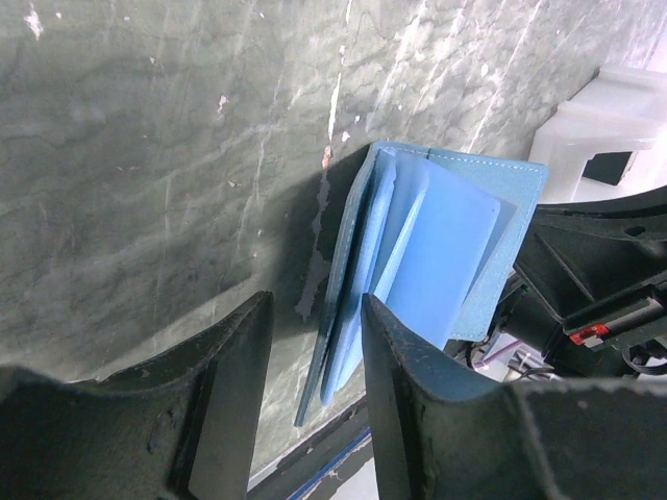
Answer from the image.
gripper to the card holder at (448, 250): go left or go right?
right
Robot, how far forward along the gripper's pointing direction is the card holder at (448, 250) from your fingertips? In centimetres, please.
2.2cm
